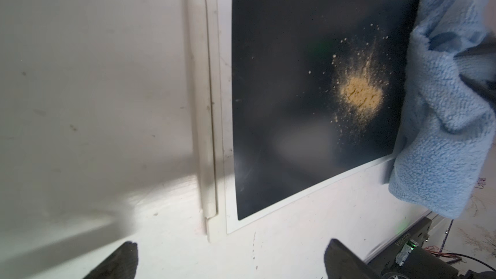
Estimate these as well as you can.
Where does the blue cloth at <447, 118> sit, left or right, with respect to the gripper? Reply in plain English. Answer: To reach the blue cloth at <447, 118>, the hand has to go right.
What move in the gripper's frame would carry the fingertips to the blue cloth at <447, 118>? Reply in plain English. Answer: Using the gripper's own axes, the move from the fingertips to the blue cloth at <447, 118> is 0.187 m to the right, 0.028 m up and 0.095 m forward.
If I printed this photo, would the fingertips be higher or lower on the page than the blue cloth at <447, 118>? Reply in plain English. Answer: In the photo, the fingertips appear lower than the blue cloth at <447, 118>.
